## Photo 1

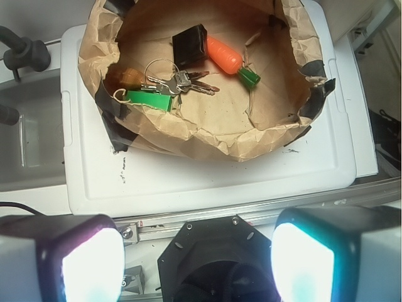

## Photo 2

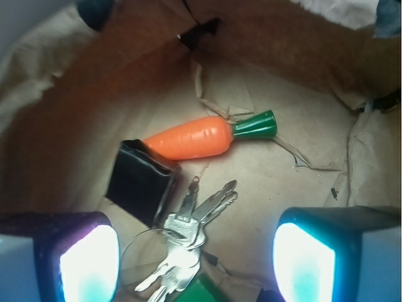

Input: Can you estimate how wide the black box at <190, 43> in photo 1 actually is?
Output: 49 mm.
